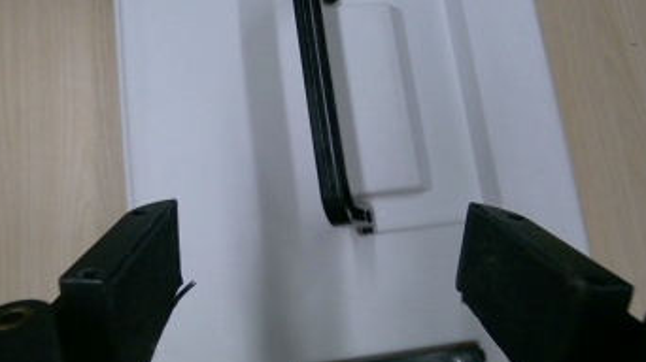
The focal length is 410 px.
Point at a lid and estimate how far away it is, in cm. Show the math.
Location: (238, 157)
Endpoints: (132, 199), (571, 169)
Size in the image = √((571 − 132)² + (199 − 169)²) = 440 px
Actual size ≈ 18.4 cm
Distance = focal length × actual size / size in the image = 410 × 18.4 / 440 = 17.1 cm
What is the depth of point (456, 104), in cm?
17.3
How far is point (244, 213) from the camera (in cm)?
15.5
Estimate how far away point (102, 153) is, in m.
0.295
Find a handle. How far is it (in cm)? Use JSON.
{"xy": [323, 108], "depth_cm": 15.5}
